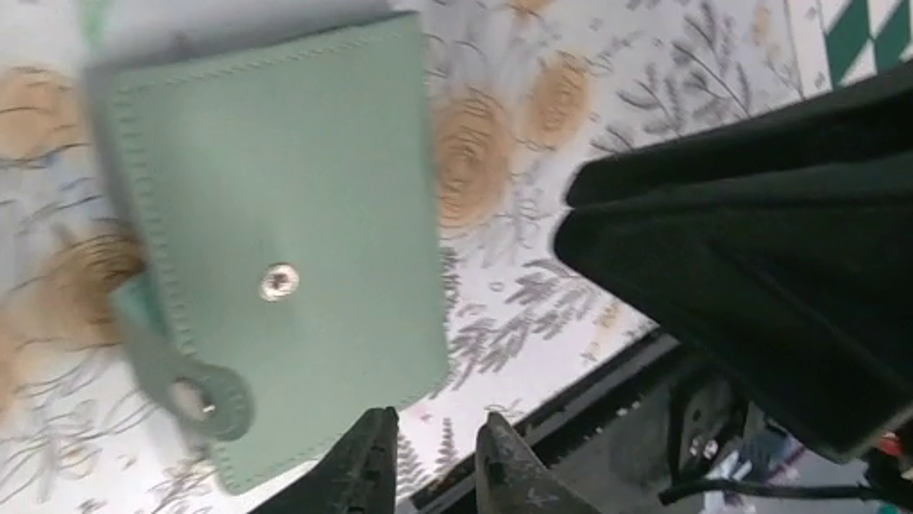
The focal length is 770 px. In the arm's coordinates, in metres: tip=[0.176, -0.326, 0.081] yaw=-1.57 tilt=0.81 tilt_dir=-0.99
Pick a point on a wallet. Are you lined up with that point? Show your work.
Wallet: at (280, 314)
Going straight down, the gripper lands at: (287, 329)
Gap right in the image ≈ -0.001 m
Gap up in the image ≈ 0.005 m
Image right, in the arm's axes = (cos(yaw), sin(yaw)) = (cos(-1.57), sin(-1.57)) = (0.001, -1.000)
Image up, in the arm's axes = (-sin(yaw), cos(yaw)) = (1.000, 0.001)
Move = gap right × image right + gap up × image up = -0.001 × (0.001, -1.000) + 0.005 × (1.000, 0.001) = (0.005, 0.001) m
Target = tip + move = (0.176, -0.326) + (0.005, 0.001) = (0.181, -0.325) m
Length of the move = √(0.005² + 0.001²) = 0.005 m
Lined up (within 0.02 m)? 0.005 < 0.02, so yes
